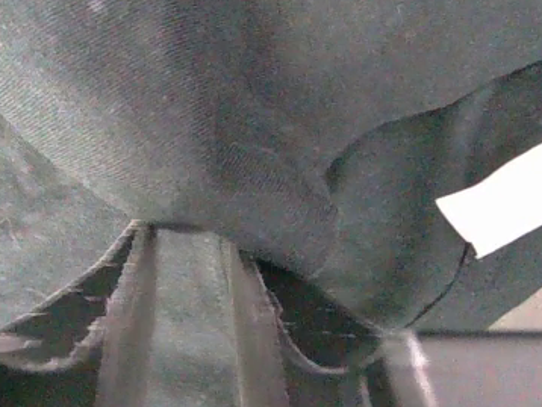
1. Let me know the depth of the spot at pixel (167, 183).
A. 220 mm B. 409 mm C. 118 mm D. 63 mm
C
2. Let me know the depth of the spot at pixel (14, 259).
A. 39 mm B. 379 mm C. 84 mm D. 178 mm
D
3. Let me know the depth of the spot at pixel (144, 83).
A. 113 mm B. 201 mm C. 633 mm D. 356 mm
A
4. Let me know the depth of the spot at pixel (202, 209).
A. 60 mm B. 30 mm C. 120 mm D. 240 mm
C
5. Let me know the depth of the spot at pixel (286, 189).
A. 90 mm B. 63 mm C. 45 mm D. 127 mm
D
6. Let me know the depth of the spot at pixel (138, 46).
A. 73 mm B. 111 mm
B
